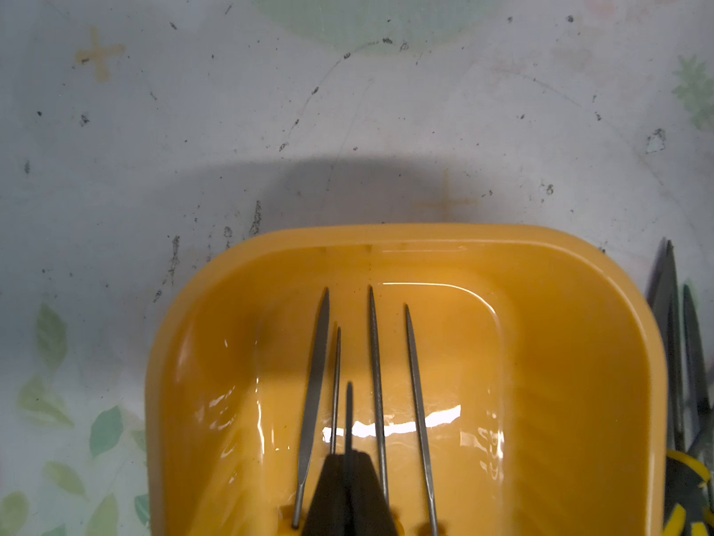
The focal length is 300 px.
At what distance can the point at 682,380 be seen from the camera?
168mm

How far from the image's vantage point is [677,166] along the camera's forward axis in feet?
0.551

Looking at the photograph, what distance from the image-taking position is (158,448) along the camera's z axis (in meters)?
0.086

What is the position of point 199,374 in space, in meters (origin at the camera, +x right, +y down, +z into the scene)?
(-0.059, 0.037, 0.108)

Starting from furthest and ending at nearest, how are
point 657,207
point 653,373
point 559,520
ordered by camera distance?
point 657,207 > point 559,520 > point 653,373

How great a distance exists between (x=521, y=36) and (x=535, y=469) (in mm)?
203

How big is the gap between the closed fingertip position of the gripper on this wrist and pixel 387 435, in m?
0.072

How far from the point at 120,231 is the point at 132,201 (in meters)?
0.015

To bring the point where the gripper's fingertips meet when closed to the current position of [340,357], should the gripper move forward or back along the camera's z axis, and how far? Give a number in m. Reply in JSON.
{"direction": "forward", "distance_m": 0.062}

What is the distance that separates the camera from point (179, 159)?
0.500 feet

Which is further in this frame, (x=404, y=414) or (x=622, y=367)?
(x=404, y=414)

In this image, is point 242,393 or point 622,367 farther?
point 242,393

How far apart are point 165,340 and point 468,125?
0.162 metres

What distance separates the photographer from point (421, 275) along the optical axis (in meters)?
0.154

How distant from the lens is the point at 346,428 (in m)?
0.154

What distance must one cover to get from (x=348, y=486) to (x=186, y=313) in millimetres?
65

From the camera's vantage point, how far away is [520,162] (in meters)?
0.163

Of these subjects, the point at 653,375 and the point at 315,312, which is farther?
the point at 315,312

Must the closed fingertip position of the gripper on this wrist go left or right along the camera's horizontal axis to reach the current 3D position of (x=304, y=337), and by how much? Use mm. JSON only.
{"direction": "left", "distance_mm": 24}

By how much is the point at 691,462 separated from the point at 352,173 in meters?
0.218

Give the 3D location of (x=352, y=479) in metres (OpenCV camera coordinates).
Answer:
(-0.001, 0.052, 0.075)

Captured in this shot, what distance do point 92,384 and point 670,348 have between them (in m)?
0.311

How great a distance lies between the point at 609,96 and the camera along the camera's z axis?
0.166 metres

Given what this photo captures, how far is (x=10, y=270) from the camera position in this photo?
0.483 feet

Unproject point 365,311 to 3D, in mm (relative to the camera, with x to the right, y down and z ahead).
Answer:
(4, 22, 155)

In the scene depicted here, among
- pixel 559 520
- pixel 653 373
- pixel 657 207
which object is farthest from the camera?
pixel 657 207

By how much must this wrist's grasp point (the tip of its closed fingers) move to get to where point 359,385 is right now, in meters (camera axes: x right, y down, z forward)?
(0.005, 0.002, 0.063)
